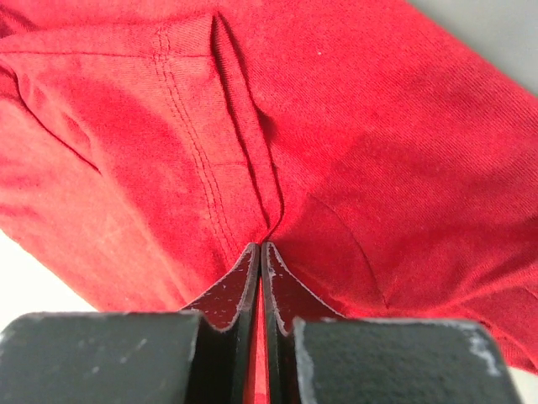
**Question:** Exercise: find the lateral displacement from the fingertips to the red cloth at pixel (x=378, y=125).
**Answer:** 4.2 centimetres right

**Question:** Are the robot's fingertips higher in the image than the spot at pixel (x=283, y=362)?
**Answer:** yes

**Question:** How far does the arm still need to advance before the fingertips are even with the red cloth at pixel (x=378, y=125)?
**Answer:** 1.5 centimetres

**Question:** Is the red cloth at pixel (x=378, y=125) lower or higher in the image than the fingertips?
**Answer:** higher

